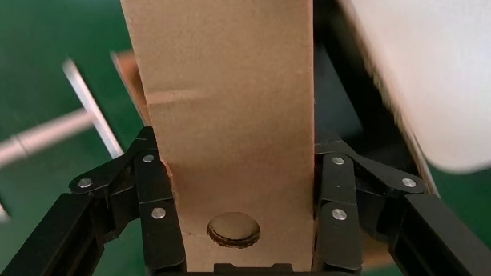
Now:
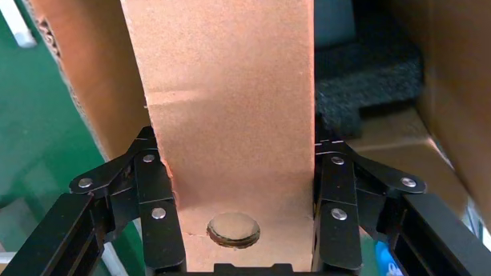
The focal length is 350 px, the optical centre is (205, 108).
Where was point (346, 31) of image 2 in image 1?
[347, 127]
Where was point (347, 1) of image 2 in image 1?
[342, 107]
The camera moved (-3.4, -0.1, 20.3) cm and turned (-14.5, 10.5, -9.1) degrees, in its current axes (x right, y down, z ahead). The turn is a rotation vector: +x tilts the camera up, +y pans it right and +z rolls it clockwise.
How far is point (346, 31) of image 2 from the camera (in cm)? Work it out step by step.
Same point in image 1: (347, 127)
Lens distortion: small
With the camera's turn undone = (347, 127) rotated by (14.5, -10.5, 9.1) degrees = (280, 56)
Parallax in x = 280 − 346 = -66 px
Pixels from centre = 280 − 205 = 75 px
Depth = (focal length × move right − pixels from centre × move ahead) ÷ parallax = (350 × (-3.4) − 75 × 20.3) ÷ (-66) = (-1190 − 1522.5) ÷ (-66) = -2712.5 ÷ (-66) = 41.1 cm
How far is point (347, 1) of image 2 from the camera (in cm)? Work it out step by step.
Same point in image 1: (342, 107)
Lens distortion: small
With the camera's turn undone = (342, 107) rotated by (14.5, -10.5, 9.1) degrees = (280, 36)
Parallax in x = 280 − 347 = -67 px
Pixels from centre = 280 − 205 = 75 px
Depth = (focal length × move right − pixels from centre × move ahead) ÷ parallax = (350 × (-3.4) − 75 × 20.3) ÷ (-67) = (-1190 − 1522.5) ÷ (-67) = -2712.5 ÷ (-67) = 40.5 cm
